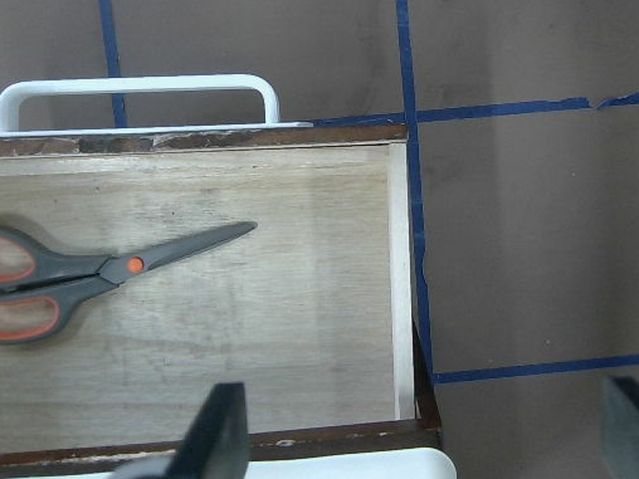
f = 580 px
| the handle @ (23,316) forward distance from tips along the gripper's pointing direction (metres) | 0.21 |
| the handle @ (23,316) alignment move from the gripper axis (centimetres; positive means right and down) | (-24, 5) |
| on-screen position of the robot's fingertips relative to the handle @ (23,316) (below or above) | below |
